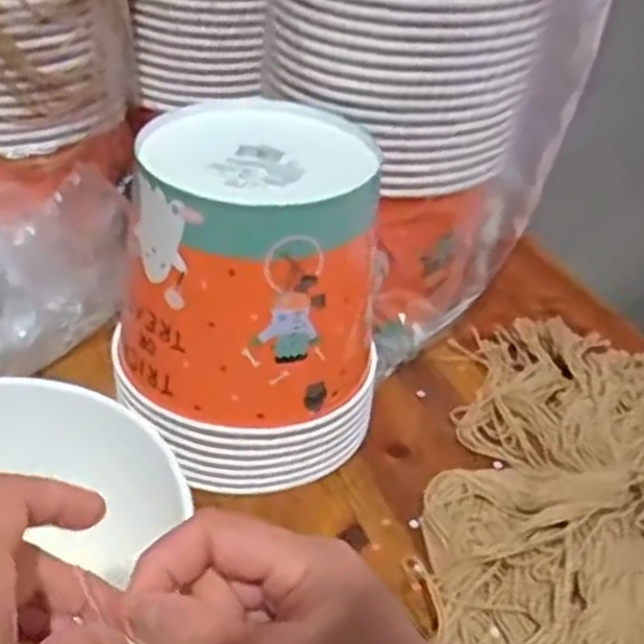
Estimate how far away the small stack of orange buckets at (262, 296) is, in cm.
49.3
